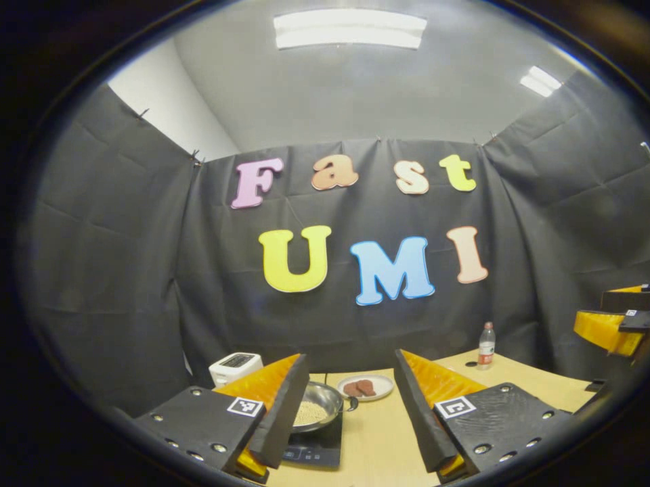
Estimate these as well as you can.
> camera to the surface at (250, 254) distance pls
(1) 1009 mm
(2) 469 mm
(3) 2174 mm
1
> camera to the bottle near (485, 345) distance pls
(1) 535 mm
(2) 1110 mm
1
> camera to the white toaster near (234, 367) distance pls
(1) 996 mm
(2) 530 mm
2
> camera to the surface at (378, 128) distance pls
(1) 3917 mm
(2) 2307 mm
2
